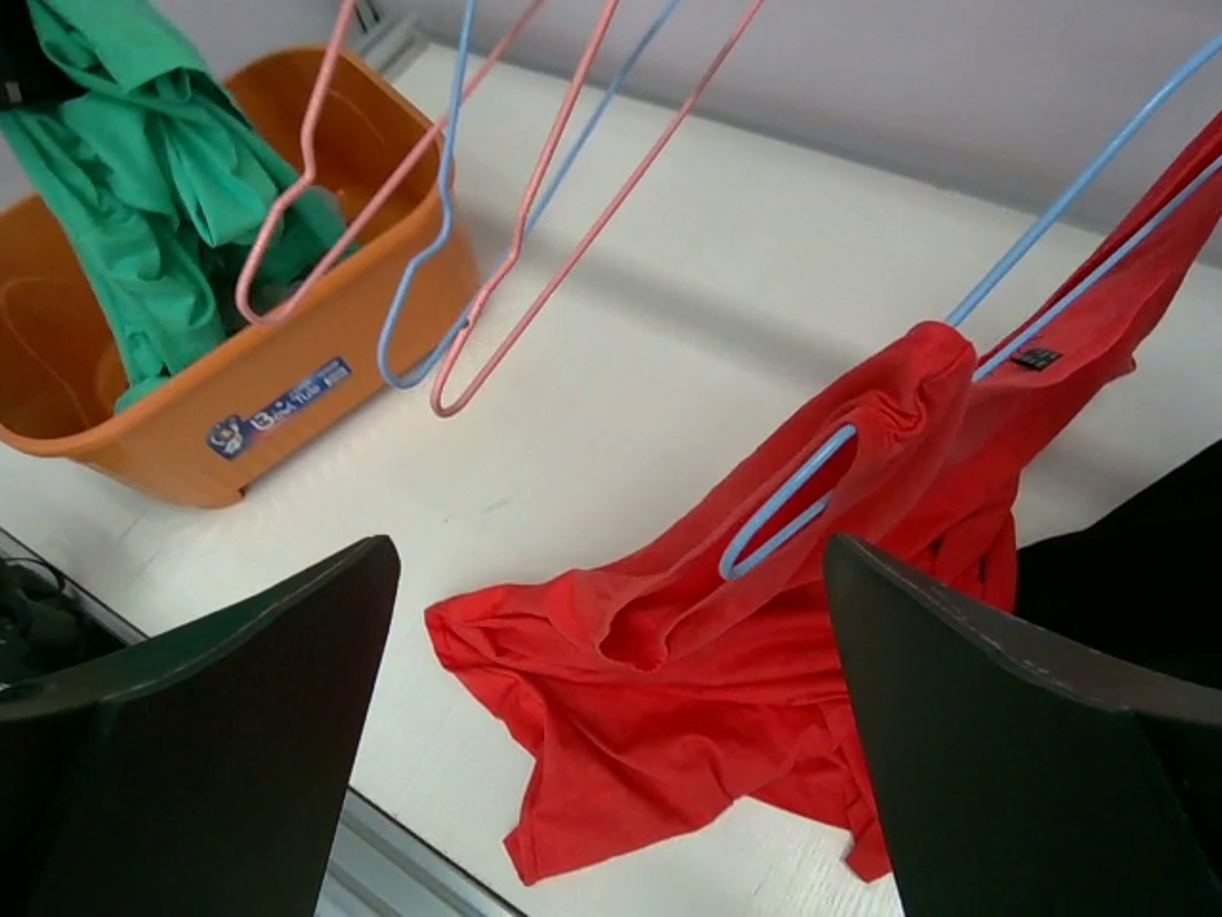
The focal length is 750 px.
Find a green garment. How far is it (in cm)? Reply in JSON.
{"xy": [159, 180], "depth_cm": 46.0}
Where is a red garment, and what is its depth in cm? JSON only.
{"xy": [669, 692], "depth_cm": 52.1}
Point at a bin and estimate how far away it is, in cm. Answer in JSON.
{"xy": [277, 383], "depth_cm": 56.5}
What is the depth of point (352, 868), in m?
0.508
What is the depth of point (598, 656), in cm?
44.8
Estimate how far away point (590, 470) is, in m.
0.621
